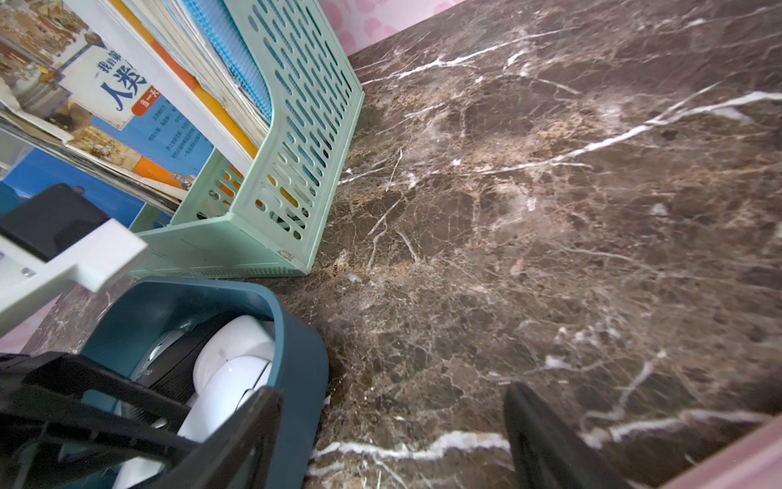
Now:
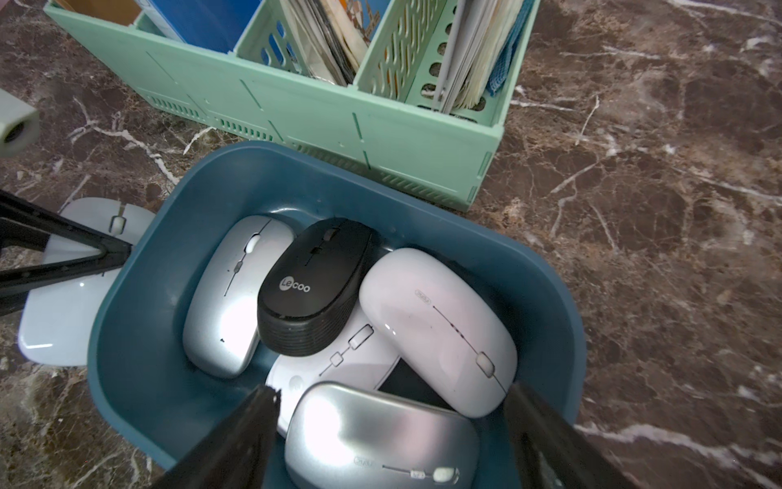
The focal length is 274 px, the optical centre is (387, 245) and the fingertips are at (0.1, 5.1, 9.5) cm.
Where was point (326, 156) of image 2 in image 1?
[213, 271]
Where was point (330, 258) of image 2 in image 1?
[178, 345]
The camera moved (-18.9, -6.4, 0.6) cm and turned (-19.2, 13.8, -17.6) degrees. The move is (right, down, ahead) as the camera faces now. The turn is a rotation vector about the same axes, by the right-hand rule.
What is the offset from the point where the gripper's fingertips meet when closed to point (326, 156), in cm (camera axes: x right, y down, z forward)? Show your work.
Same point in image 1: (213, 271)
Lens distortion: small
Without the rotation = (213, 271) rotated by (19.2, -13.8, 17.6) degrees = (101, 90)
Shift in x = 101 - 326 = -225 px
Pixels from centre = 101 - 387 = -286 px
Depth = (focal length * move right - pixels from centre * move ahead) / shift = (274 * (-18.9) - (-286) * 0.6) / (-225) = (-5178.6 - (-171.6)) / (-225) = -5007 / (-225) = 22.3 cm
Right of the camera ≈ -5.0 cm
Down from the camera ≈ -6.7 cm
Offset = (right, down, depth) - fingertips = (-5.0, -6.7, 22.3) - (0.1, 5.1, 9.5) = (-5.1, -11.8, 12.8) cm
Would closing now pinch that exact spot? no
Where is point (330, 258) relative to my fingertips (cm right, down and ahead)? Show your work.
Same point in image 1: (178, 345)
Lens distortion: small
Without the rotation = (178, 345) rotated by (19.2, -13.8, 17.6) degrees = (45, 169)
Shift in x = 45 - 330 = -285 px
Pixels from centre = 45 - 387 = -342 px
Depth = (focal length * move right - pixels from centre * move ahead) / shift = (274 * (-18.9) - (-342) * 0.6) / (-285) = (-5178.6 - (-205.2)) / (-285) = -4973.4 / (-285) = 17.5 cm
Right of the camera = (x - centre x) * depth / focal length = (330 - 387) * 17.5 / 274 = -3.6 cm
Down from the camera = (y - centre y) * depth / focal length = (258 - 245) * 17.5 / 274 = 0.8 cm
Offset = (right, down, depth) - fingertips = (-3.6, 0.8, 17.5) - (0.1, 5.1, 9.5) = (-3.7, -4.3, 8.0) cm
Would closing now pinch that exact spot? no
